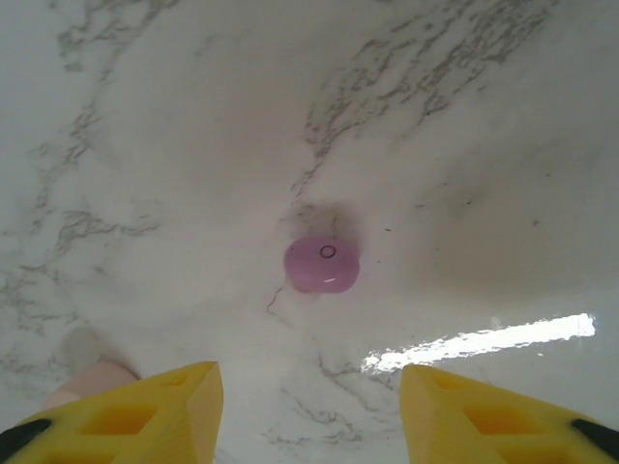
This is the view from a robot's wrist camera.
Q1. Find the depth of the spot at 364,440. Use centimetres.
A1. 14.0 centimetres

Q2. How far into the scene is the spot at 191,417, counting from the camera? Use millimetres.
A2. 73 millimetres

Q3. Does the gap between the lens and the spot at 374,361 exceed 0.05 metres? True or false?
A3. true

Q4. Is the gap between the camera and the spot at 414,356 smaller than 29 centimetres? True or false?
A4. true

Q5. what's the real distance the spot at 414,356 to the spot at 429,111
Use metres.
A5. 0.072 metres

